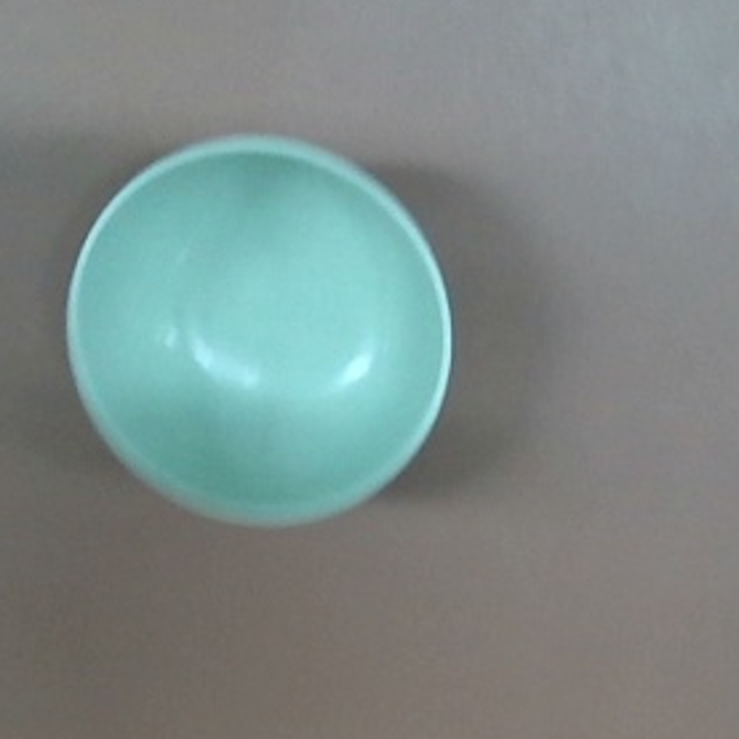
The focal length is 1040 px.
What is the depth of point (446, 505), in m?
0.435
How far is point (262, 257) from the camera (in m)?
0.387
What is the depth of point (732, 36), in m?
0.362
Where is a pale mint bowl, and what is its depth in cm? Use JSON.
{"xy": [262, 342], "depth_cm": 40.1}
